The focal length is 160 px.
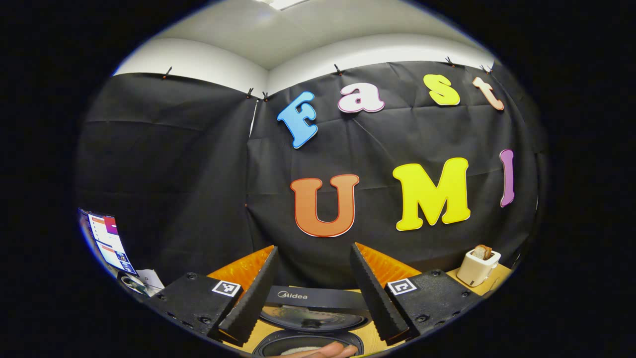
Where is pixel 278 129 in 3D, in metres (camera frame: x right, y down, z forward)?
(-0.209, -0.319, 0.797)

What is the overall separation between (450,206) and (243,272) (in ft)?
2.129

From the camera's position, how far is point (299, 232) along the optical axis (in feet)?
2.082

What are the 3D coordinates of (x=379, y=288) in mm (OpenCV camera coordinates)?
(36, 70, 64)

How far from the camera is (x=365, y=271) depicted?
9.0 cm

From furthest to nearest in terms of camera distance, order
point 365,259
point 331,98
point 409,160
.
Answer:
point 331,98 > point 409,160 > point 365,259

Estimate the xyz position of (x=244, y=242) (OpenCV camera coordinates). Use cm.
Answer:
(-37.6, 36.4, 69.2)

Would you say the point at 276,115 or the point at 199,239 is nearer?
the point at 199,239

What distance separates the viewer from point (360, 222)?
56.3cm

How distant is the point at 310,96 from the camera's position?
0.729 meters

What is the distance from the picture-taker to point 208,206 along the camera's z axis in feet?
1.998

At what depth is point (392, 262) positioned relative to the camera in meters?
0.095

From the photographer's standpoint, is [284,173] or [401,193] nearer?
[401,193]

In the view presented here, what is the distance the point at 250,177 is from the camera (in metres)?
0.769

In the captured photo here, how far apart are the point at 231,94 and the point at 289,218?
2.948 ft

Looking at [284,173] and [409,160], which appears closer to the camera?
[409,160]

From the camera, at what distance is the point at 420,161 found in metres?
0.491

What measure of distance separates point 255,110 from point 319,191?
0.745m

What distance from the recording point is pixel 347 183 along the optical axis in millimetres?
606

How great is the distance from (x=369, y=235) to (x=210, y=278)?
0.575 metres

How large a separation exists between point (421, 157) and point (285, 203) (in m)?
0.601

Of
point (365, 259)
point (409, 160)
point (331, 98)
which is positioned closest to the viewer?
point (365, 259)

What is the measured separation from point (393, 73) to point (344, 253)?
971 mm
